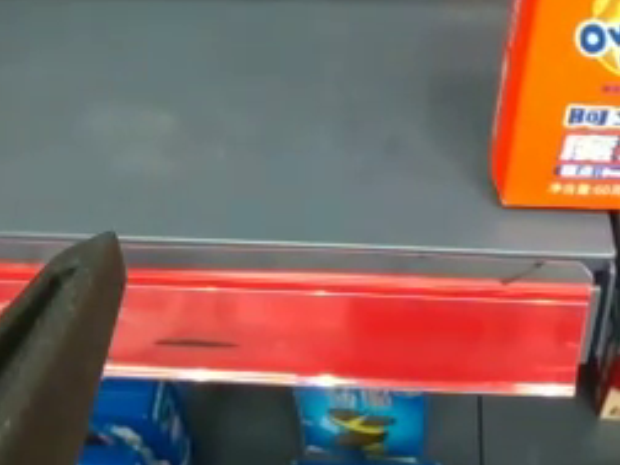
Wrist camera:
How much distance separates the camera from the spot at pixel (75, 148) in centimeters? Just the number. 27.2
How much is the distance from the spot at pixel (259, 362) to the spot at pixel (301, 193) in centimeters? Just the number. 5.4
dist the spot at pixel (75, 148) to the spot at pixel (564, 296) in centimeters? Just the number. 16.3
